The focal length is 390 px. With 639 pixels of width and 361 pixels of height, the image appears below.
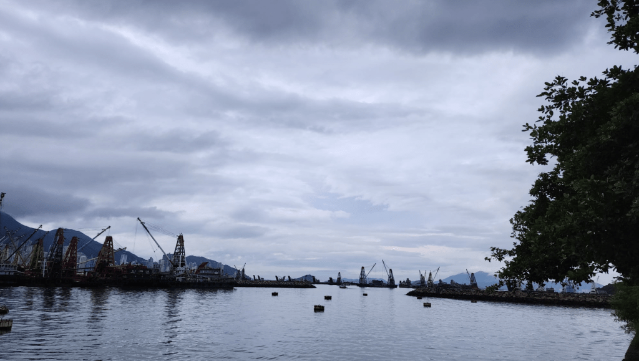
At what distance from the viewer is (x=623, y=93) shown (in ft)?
57.7

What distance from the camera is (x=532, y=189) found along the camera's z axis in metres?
25.1

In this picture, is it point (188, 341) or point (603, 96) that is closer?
point (603, 96)

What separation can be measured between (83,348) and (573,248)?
4016 cm

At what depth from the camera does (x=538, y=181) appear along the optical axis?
2488 cm

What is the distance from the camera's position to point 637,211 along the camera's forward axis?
1288 centimetres

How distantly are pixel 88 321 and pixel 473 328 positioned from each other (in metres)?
60.1

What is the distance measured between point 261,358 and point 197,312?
49.5 m

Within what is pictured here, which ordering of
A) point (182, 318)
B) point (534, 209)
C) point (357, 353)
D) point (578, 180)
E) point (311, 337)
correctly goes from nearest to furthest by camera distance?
point (578, 180) < point (534, 209) < point (357, 353) < point (311, 337) < point (182, 318)

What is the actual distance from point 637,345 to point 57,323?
65359mm

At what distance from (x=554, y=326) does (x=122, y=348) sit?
7652 centimetres

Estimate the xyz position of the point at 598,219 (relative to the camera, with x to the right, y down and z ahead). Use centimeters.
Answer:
(1030, 143, 1430)

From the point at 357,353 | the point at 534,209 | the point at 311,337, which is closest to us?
the point at 534,209

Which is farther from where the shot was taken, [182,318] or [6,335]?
[182,318]

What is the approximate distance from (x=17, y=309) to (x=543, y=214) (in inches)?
3120

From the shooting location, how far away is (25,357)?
102 feet

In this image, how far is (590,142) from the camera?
53.2ft

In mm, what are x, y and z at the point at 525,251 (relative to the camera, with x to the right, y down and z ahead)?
(13316, 4593, 25016)

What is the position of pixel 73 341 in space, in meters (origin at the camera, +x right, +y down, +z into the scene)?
(-24.80, 16.26, 39.12)

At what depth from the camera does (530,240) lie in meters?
20.1

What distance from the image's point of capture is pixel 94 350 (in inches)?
1385

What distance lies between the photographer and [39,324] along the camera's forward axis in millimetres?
49312

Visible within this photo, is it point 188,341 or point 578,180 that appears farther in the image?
point 188,341
